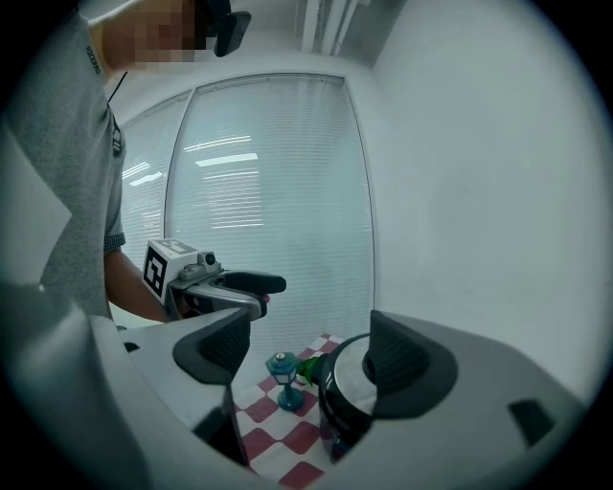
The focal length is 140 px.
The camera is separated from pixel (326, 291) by 66 centimetres.
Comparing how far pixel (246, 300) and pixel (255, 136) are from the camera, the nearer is pixel (246, 300).
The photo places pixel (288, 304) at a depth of 64 centimetres.
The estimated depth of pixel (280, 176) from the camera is 64 centimetres.
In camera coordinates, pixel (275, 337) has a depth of 63 centimetres.
